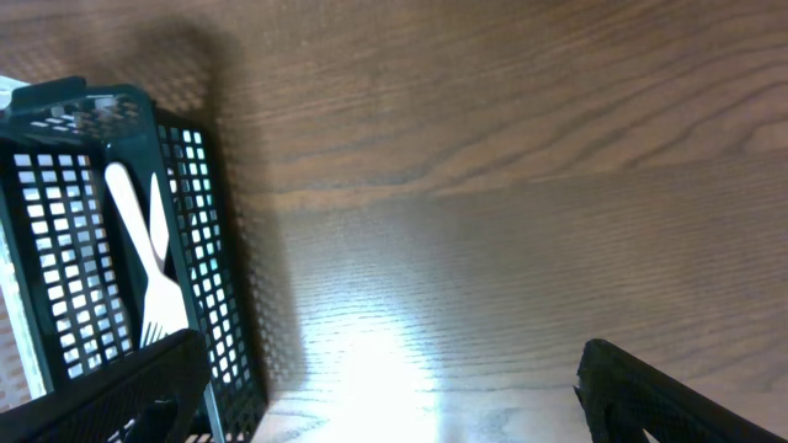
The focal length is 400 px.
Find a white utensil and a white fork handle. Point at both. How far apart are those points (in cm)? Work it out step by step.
White utensil: at (165, 320), depth ≈ 33.9 cm
White fork handle: at (116, 174), depth ≈ 33.6 cm
Difference in the image plane ≈ 13.1 cm
Depth difference = 33.9 − 33.6 = 0.3 cm
Total distance = √(difference in the image plane² + depth difference²) = √(13.1² + 0.3²) = 13.1 cm
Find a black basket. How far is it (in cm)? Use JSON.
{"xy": [75, 127], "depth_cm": 29.2}
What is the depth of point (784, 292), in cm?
28.7
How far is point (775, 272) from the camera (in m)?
0.286
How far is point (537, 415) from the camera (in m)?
0.323
